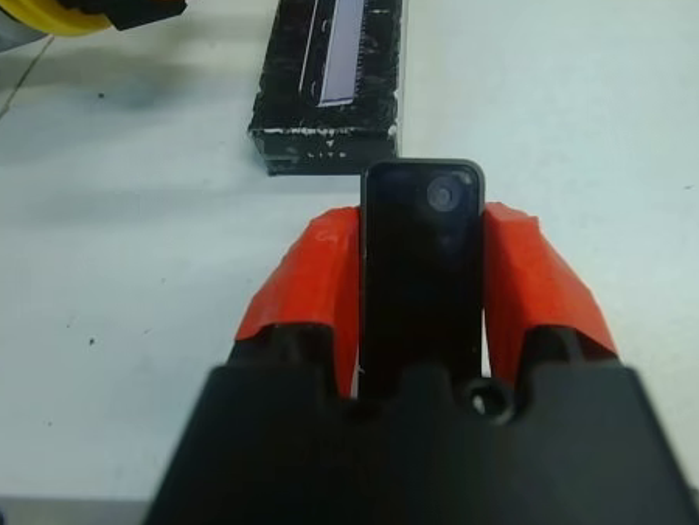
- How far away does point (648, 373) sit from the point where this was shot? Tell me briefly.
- From the lens, point (648, 373) is about 140 mm away.
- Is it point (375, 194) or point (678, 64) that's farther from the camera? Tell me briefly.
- Comparing point (678, 64) and point (375, 194), the more distant object is point (678, 64).
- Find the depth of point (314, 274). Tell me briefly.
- Relative to the camera, point (314, 274) sits at a depth of 89 mm.
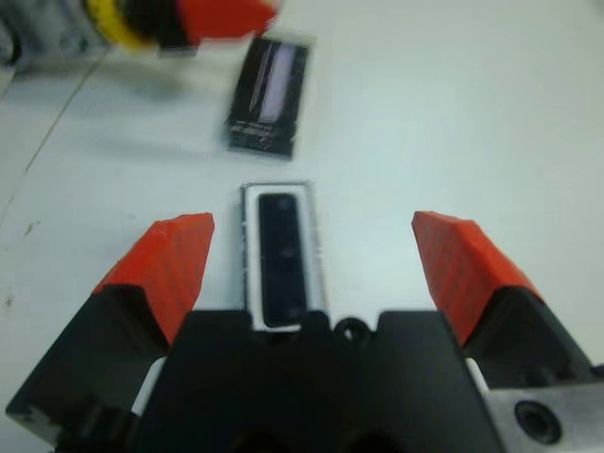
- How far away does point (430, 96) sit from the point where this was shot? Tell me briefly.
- From the lens, point (430, 96) is about 296 mm away.
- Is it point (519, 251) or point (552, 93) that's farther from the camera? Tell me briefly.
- Comparing point (552, 93) and point (519, 251), the more distant object is point (552, 93).
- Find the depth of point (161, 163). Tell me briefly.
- Relative to the camera, point (161, 163) sits at a depth of 211 mm.
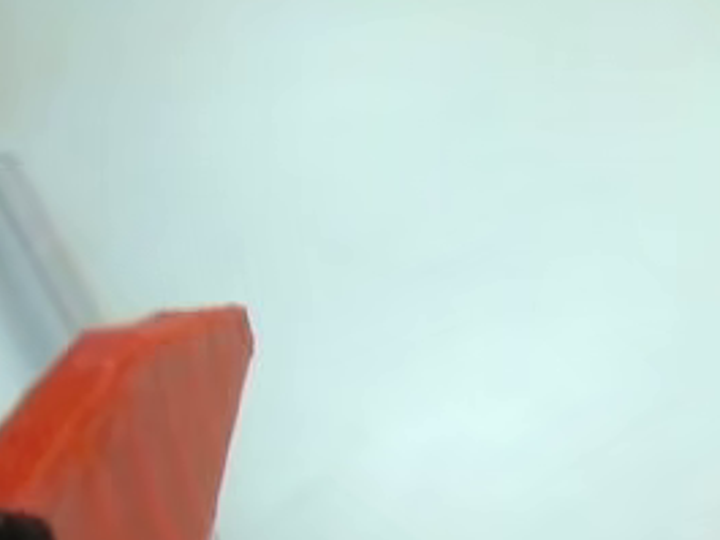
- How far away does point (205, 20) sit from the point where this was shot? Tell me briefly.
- From the lens, point (205, 20) is about 401 mm away.
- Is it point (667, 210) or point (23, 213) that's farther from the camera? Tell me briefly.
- Comparing point (23, 213) and point (667, 210), the more distant object is point (667, 210).
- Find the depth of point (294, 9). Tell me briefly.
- Relative to the camera, point (294, 9) sits at a depth of 424 mm.
